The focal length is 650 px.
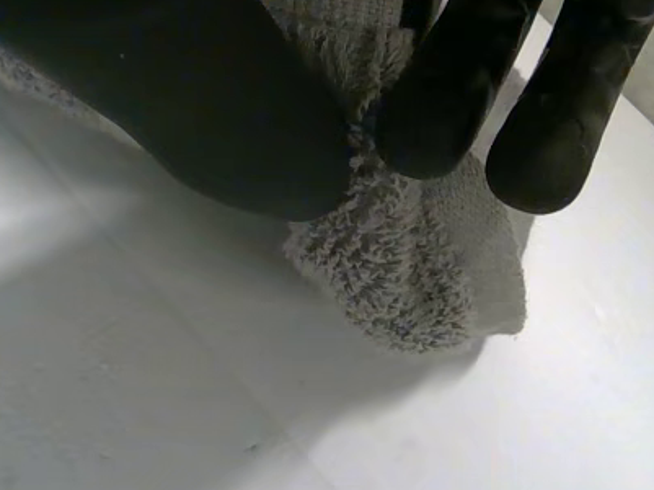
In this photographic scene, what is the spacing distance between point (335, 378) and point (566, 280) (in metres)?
0.154

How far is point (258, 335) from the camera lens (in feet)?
0.604

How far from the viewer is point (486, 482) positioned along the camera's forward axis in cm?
20.2

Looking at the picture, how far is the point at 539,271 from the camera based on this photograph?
0.288 m

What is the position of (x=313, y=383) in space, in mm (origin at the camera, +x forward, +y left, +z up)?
(186, 4, -39)

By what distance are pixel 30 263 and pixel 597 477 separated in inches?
7.91

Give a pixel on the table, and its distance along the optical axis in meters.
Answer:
(141, 453), 0.151 meters

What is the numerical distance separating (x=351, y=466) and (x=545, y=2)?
541 mm

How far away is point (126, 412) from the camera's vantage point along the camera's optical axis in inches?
6.04

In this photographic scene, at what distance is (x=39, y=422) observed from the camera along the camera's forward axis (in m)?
0.143

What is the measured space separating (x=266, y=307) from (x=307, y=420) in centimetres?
3.4

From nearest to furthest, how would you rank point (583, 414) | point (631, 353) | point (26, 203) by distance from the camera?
point (26, 203)
point (583, 414)
point (631, 353)

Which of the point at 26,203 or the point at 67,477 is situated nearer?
the point at 67,477

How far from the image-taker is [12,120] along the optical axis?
175 millimetres

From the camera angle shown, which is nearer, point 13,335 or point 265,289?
point 13,335

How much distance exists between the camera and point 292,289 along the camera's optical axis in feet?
0.656

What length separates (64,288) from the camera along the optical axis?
0.524 ft

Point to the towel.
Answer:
(424, 263)

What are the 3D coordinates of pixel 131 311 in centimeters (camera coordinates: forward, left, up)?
(16.7, 5.0, -1.7)
